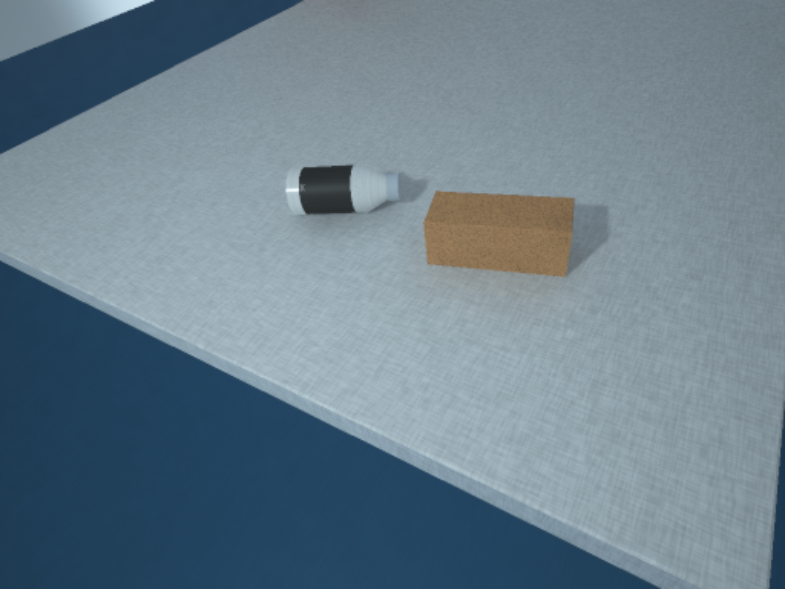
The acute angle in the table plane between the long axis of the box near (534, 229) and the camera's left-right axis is 16°.
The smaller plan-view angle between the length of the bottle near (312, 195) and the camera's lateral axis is 7°.
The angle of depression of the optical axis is 44°.
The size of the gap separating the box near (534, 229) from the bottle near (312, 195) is 5.8 cm.
